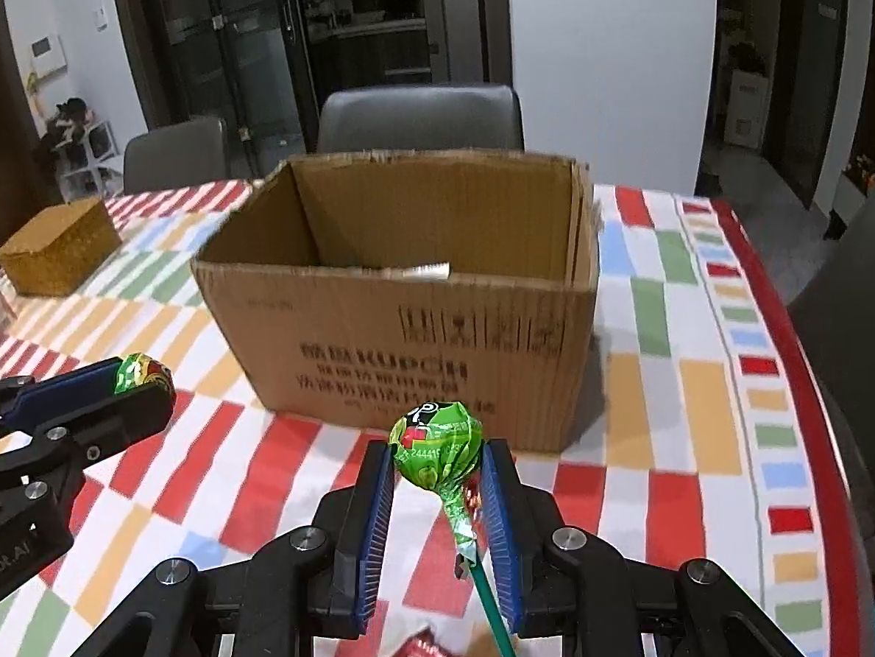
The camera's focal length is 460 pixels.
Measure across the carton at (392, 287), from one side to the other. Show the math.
Physical size ≈ 20.5 cm
Edges: (373, 427), (412, 152)
Size in pixels = sqrt((412 - 373)^2 + (427 - 152)^2) = 278 px
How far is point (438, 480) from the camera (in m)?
0.110
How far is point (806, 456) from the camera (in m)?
0.259
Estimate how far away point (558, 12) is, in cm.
101.2
